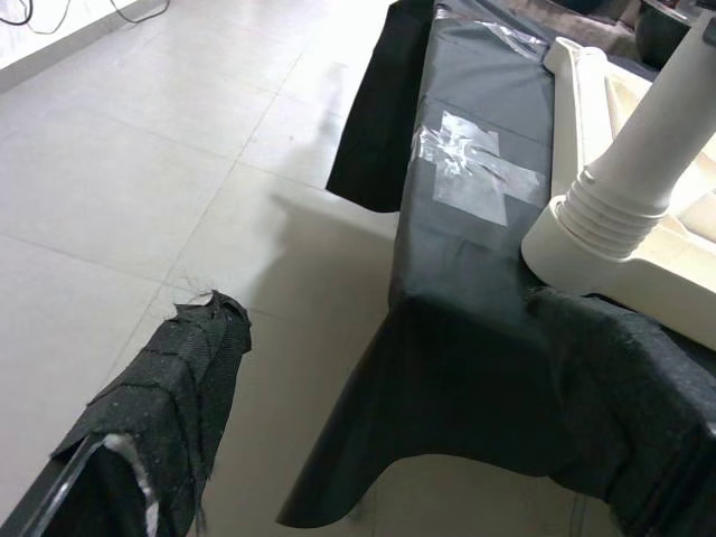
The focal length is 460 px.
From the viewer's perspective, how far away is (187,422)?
70 mm

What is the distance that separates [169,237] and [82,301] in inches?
9.86

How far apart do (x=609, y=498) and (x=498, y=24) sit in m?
0.766

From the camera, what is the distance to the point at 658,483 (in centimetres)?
6.4

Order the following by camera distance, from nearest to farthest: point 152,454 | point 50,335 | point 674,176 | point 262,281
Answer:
point 152,454, point 674,176, point 50,335, point 262,281

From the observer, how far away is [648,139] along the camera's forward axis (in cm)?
21.9

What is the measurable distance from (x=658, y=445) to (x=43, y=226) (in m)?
1.194

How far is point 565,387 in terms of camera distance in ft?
0.289

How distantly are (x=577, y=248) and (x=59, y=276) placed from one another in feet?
3.304

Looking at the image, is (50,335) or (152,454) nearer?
(152,454)

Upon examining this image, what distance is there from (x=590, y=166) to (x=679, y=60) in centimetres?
6.1

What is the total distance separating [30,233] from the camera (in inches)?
38.31

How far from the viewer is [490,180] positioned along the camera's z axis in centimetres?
34.9

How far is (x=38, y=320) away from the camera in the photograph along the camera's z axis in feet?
2.814

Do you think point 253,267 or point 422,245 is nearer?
point 422,245

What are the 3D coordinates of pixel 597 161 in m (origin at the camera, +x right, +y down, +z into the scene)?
(0.129, -0.056, 0.245)

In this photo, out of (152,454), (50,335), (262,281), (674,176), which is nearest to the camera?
(152,454)

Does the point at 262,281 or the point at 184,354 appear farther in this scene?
the point at 262,281

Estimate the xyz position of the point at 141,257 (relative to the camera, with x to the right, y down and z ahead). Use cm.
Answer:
(-49.9, -1.5, 102.9)

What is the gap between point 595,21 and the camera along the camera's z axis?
108.1cm

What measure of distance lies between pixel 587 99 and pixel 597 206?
10.82 inches

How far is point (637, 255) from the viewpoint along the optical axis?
25.3cm

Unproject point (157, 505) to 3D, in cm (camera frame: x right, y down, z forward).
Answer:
(-2.9, 3.5, 6.5)
